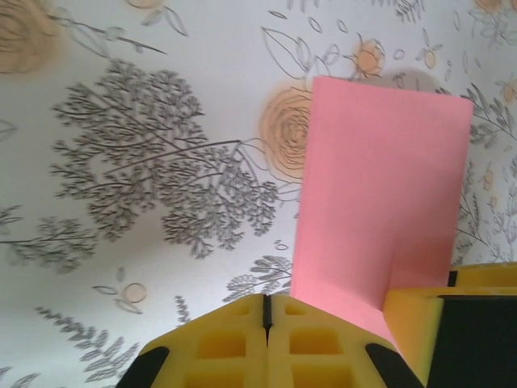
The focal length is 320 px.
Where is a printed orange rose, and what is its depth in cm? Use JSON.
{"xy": [284, 121], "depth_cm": 13.3}
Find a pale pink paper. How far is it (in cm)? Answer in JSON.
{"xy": [386, 151], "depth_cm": 15.6}
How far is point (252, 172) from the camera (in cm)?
12.9
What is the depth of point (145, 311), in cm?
11.3
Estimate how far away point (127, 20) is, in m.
0.101
